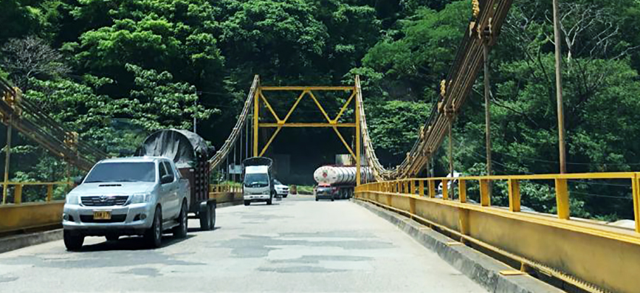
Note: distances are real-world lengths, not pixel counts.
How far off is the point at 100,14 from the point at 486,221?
52515 millimetres

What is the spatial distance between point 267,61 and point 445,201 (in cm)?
5444

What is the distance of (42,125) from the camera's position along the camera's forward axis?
2024cm

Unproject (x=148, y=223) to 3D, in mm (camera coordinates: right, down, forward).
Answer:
(-3207, 1437, 12170)

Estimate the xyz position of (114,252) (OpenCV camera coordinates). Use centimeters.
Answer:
(-385, 197, 1213)

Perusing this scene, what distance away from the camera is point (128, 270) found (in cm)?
952

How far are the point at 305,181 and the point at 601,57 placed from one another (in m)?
41.3

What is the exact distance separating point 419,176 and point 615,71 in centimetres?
1365

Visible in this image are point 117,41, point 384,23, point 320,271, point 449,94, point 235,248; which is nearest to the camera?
point 320,271

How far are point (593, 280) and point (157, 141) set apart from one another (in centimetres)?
1569

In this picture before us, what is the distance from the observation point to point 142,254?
1151 centimetres

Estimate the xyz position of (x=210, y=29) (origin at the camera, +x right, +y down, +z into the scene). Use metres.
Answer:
(-9.82, -10.55, 58.58)

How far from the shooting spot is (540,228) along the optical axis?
270 inches

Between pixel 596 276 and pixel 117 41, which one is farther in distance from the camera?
pixel 117 41

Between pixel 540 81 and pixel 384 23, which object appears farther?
pixel 384 23

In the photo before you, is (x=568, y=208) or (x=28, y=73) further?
(x=28, y=73)

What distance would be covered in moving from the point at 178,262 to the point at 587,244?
673cm

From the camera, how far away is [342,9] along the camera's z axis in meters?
66.9

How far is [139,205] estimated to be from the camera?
1211cm

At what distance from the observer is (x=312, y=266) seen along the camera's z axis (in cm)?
991

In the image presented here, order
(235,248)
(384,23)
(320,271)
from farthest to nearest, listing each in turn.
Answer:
(384,23) → (235,248) → (320,271)

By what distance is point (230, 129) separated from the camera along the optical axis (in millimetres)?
64854

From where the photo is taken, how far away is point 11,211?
13.4 m
